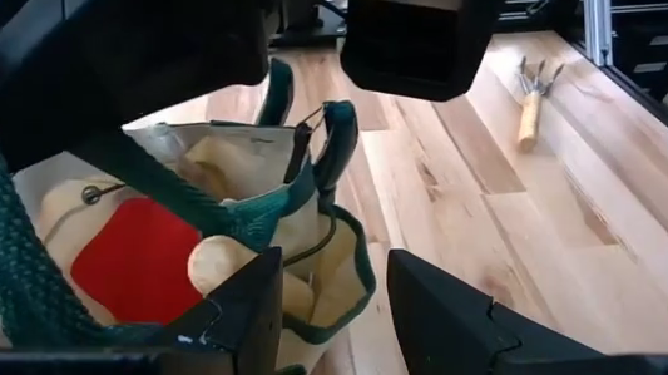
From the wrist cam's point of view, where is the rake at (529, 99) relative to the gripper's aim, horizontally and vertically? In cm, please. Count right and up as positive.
[23.4, 1.1]
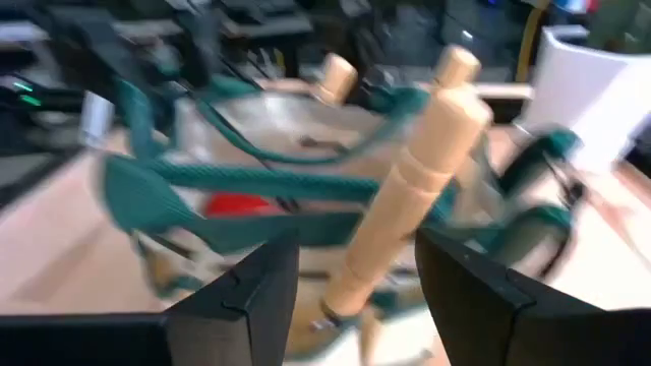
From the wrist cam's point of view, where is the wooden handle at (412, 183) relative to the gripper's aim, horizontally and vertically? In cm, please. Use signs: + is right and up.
[1.3, 2.2]
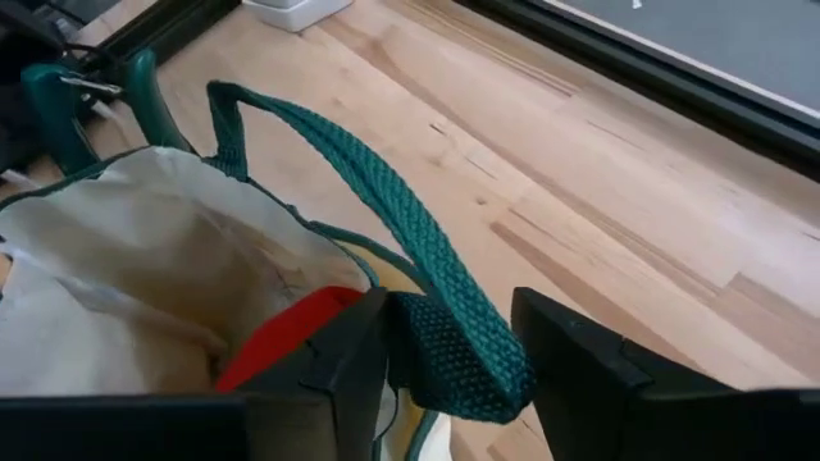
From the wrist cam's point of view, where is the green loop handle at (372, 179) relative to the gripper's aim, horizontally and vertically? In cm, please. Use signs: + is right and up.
[-2.2, 3.2]
